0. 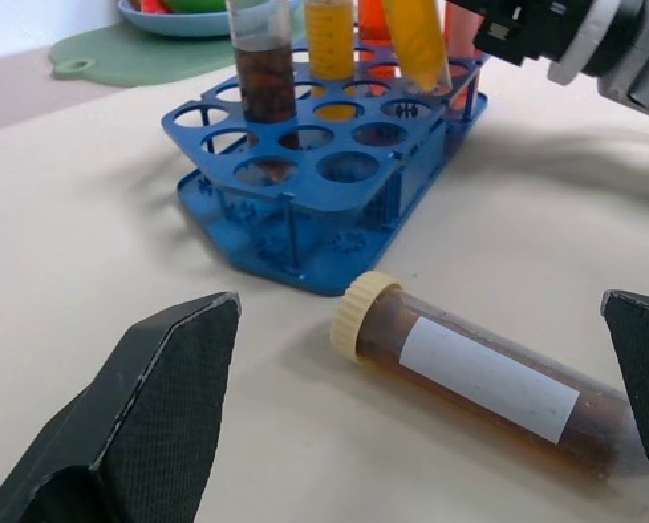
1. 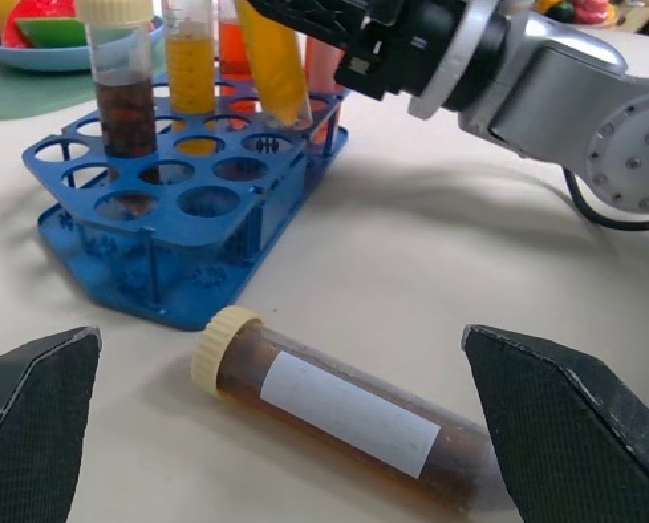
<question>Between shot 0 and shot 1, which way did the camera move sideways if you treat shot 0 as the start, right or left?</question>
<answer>right</answer>
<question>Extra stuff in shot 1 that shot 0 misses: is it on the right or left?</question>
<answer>right</answer>
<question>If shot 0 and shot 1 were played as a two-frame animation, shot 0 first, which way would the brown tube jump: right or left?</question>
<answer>left</answer>
